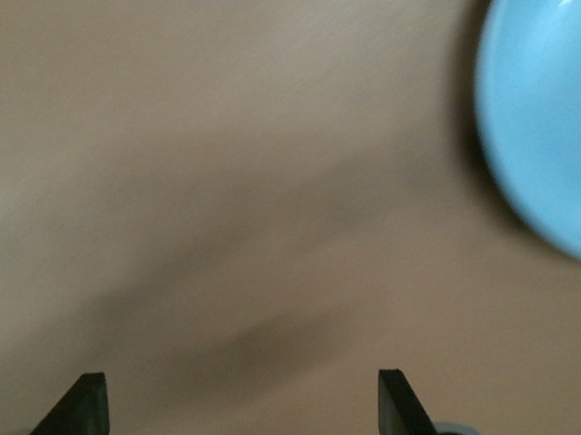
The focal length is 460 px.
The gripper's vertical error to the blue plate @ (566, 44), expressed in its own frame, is 0.134 meters up.
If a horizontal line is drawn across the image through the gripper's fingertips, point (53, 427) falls below it.
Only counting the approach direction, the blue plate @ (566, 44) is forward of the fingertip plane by 0.076 meters.
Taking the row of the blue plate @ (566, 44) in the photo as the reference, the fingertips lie below it.
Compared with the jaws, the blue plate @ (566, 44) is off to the right.
